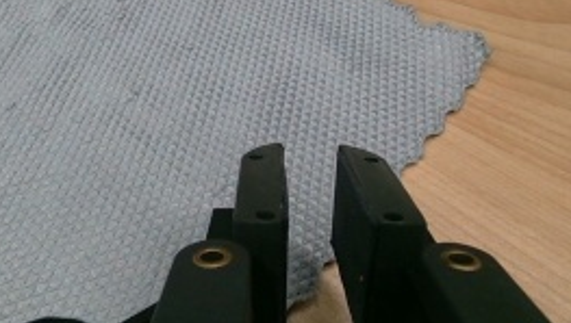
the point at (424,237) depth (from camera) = 7.4cm
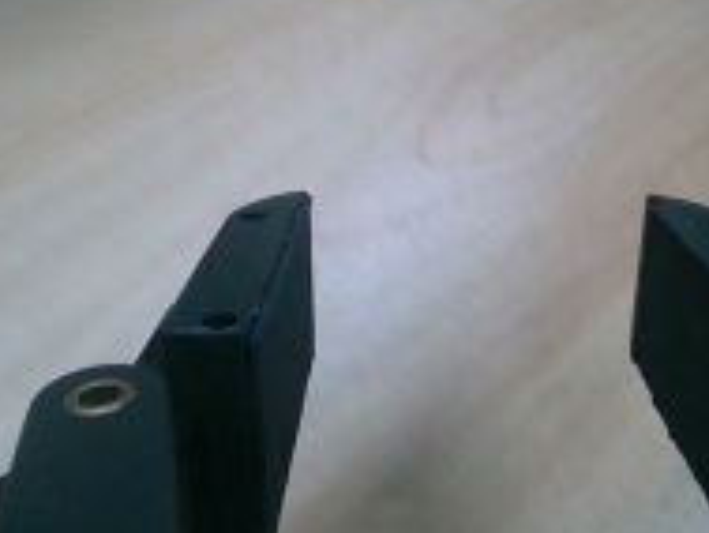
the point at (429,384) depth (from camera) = 13.9cm
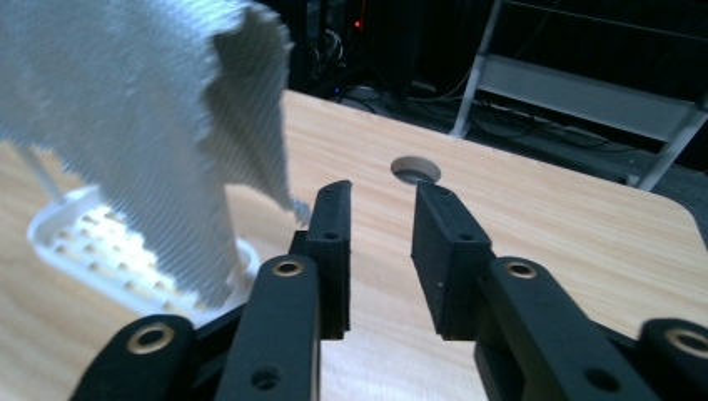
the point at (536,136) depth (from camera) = 170.1cm
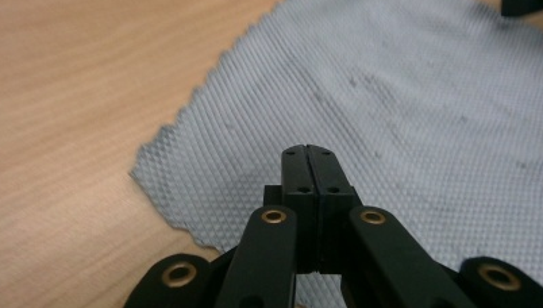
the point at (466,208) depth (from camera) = 15.4cm
